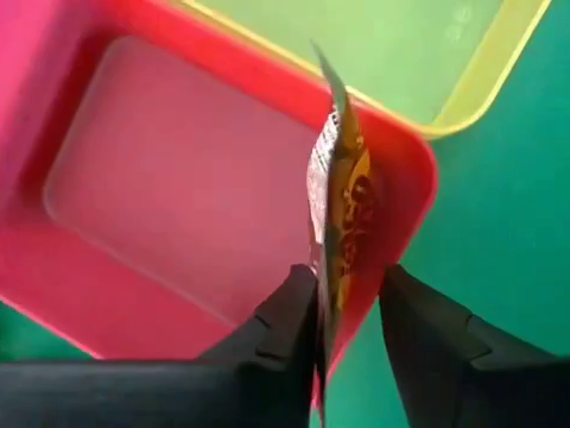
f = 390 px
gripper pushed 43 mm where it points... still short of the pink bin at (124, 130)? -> yes
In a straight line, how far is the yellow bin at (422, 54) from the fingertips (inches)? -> 5 in
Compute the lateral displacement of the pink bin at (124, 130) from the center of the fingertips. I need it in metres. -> left 0.11 m
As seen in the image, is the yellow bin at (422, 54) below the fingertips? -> no
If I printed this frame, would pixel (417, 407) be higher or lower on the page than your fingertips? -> lower
